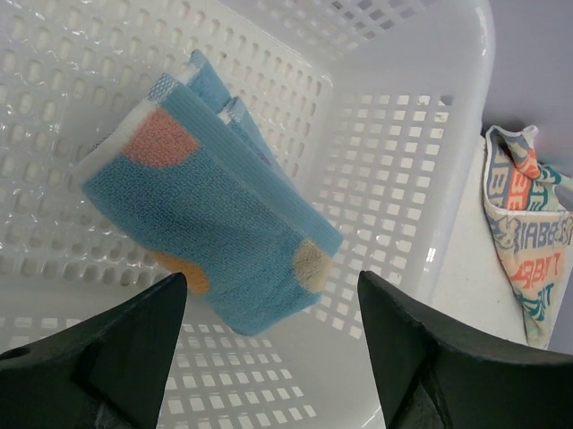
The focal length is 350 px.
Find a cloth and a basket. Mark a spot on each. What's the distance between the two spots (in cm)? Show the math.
Cloth: pixel (174, 178), depth ≈ 14.5 cm
Basket: pixel (363, 91), depth ≈ 24.8 cm
Offset in the image plane ≈ 12.4 cm
Depth offset = 24.8 - 14.5 = 10.3 cm
Distance = √(offset in the image plane² + depth offset²) = √(12.4² + 10.3²) = 16.1 cm
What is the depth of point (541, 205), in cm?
52.9
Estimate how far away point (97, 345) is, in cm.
7.7
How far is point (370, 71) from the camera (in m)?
0.245
